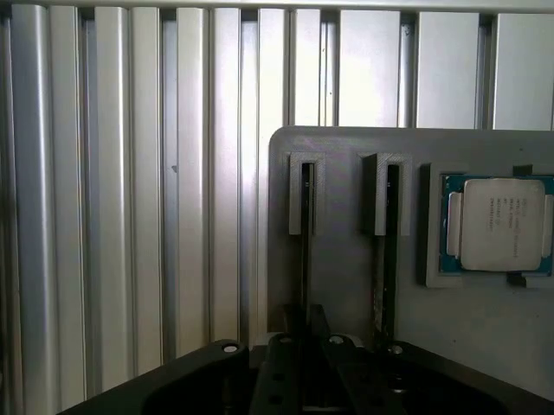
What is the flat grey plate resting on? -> The plate is resting on a ridged, silver metal surface.
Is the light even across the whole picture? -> No, the metal ridges are bright in the upper middle, while the left edge and the bottom are darker.
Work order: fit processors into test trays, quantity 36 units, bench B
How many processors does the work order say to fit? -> The work order calls for 36 processors.
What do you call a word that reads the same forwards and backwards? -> A word that reads the same in both directions is called a palindrome.
Where along the depth axis is the spot located at [305, 251], counting from the camera? Report lengths in millimeters. A rough figure will do. -> 148 mm
please estimate depth for the grey holder located at [346, 259]
Report lengths in millimeters. A rough figure will do. -> 165 mm
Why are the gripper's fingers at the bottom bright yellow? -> They aren't yellow; they're black.
